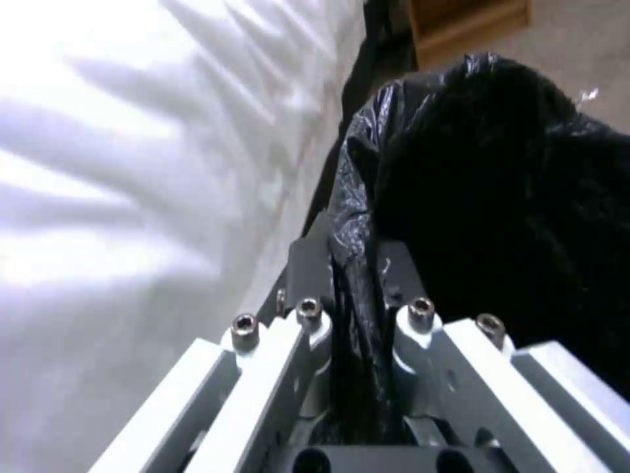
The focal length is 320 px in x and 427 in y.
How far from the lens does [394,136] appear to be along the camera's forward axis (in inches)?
5.45

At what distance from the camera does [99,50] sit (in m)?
0.199

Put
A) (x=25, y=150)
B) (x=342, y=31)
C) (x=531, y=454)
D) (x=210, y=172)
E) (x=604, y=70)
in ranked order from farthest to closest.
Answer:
(x=604, y=70), (x=342, y=31), (x=210, y=172), (x=25, y=150), (x=531, y=454)

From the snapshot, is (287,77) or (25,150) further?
(287,77)

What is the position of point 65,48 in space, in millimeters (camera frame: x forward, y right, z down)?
(183, -144, -80)

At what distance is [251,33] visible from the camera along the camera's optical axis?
0.321 m

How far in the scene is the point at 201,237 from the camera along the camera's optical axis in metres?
0.229

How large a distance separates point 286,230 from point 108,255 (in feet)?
0.608

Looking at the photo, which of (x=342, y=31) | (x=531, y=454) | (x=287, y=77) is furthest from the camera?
(x=342, y=31)

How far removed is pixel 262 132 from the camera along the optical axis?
1.024 feet

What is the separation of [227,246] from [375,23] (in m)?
1.096

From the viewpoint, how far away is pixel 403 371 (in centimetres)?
9.2

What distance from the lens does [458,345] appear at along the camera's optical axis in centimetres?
7.6

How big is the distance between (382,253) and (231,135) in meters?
0.196

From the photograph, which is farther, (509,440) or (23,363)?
(23,363)

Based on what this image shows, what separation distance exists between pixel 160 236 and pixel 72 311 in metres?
0.059

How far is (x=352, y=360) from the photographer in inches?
3.98

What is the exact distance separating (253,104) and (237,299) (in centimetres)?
14.0

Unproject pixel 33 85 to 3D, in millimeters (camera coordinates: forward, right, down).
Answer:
(163, -145, -58)

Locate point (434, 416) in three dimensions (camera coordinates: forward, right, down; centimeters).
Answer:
(8.8, 3.4, 3.8)

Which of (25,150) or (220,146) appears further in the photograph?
(220,146)

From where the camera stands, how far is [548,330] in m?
0.193

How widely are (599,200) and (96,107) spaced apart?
0.290 meters
